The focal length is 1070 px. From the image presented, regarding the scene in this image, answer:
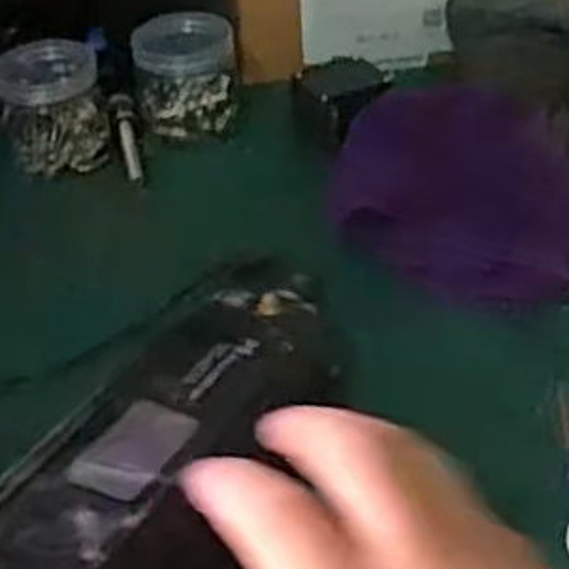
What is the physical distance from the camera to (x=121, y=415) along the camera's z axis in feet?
1.34

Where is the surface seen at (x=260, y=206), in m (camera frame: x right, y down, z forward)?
(-0.014, -0.048, 0.652)

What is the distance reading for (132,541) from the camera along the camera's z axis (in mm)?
361

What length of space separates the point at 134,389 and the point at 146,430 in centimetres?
2.8

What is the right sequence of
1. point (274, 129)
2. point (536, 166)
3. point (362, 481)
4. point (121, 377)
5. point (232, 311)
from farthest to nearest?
point (274, 129) → point (536, 166) → point (232, 311) → point (121, 377) → point (362, 481)

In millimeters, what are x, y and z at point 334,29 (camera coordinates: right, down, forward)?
(34, -172, 725)

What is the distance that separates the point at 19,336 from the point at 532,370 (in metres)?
0.27

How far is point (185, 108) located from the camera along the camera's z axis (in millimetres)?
681

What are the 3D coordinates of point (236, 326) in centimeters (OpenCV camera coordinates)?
(-2.1, 1.9, 46.7)

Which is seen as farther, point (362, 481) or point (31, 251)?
point (31, 251)

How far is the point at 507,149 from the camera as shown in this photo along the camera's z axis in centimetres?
56.8

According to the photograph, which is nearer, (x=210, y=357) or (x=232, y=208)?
(x=210, y=357)

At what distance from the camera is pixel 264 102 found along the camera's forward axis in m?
0.71

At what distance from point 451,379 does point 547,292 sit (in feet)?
0.25

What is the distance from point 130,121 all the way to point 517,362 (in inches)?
12.44

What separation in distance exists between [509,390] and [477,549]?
0.23 metres

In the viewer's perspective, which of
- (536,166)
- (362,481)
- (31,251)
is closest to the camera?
(362,481)

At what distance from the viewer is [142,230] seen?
2.086ft

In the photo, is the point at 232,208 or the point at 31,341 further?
the point at 232,208

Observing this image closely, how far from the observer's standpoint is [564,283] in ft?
1.73

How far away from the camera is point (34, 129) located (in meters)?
0.66

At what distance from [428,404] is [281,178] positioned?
0.755ft

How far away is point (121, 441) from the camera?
393 mm
